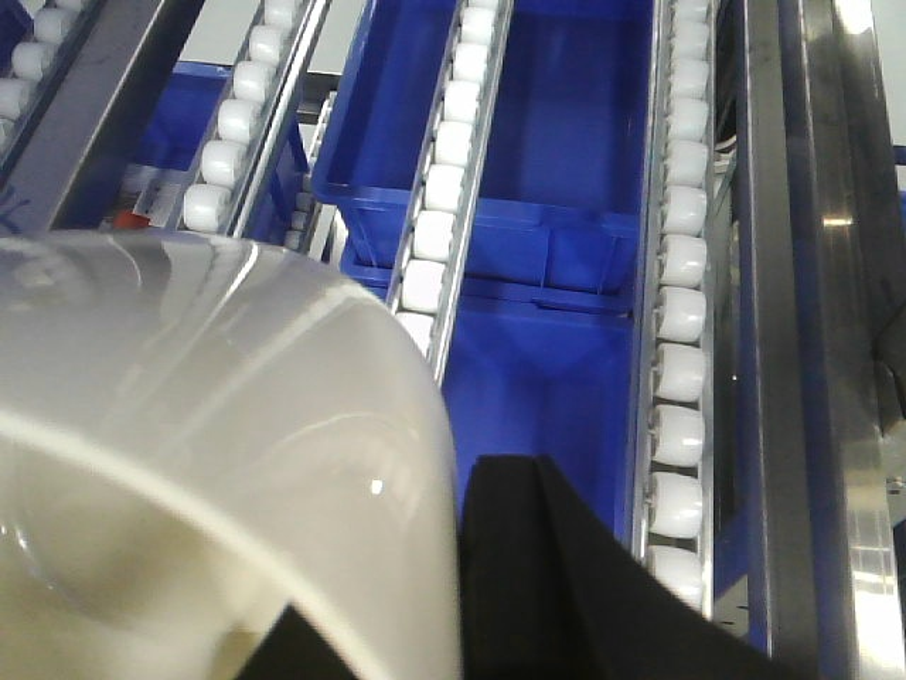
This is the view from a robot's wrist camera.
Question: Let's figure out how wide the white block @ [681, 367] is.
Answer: About 2.5 centimeters.

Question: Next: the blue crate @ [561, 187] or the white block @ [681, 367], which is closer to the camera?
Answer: I'd say the white block.

